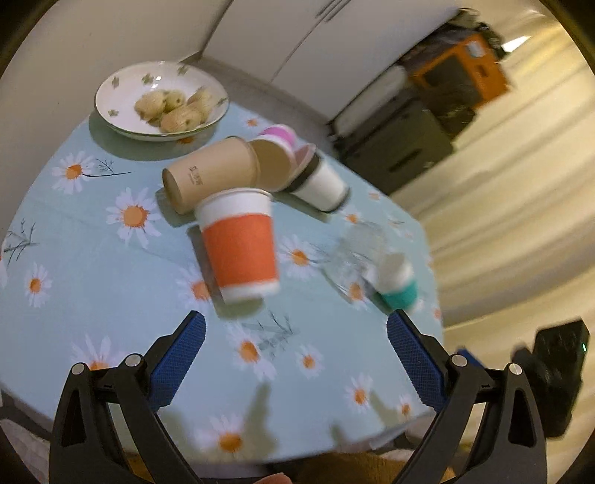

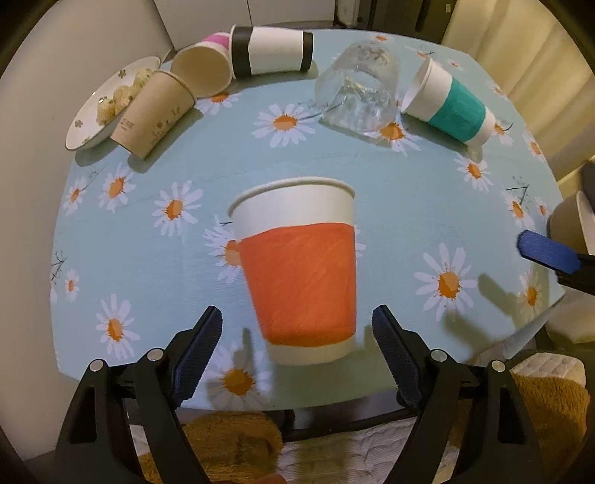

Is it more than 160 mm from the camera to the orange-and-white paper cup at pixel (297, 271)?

nope

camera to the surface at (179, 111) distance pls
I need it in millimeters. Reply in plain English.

About 188 mm.

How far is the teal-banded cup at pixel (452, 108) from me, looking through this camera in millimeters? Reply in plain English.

The depth is 147 mm.

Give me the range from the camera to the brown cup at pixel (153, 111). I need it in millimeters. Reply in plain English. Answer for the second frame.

Around 163 mm.

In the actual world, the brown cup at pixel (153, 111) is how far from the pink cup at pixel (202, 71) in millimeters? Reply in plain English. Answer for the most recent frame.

~72 mm

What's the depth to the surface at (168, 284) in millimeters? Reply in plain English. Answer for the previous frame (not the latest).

188 mm.

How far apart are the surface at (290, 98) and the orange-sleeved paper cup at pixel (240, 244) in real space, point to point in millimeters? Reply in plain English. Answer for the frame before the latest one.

Estimated: 1472 mm.

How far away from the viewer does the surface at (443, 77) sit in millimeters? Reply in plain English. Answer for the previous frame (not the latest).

Estimated at 778 mm.

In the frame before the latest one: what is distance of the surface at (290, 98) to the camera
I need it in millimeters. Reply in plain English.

Roughly 1280 mm.

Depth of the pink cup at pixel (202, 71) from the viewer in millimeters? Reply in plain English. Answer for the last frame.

Maybe 179 mm.

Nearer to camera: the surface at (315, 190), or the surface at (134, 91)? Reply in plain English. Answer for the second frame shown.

Looks like the surface at (315, 190).

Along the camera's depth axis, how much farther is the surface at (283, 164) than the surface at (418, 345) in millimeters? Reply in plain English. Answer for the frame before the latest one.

By about 184 mm.

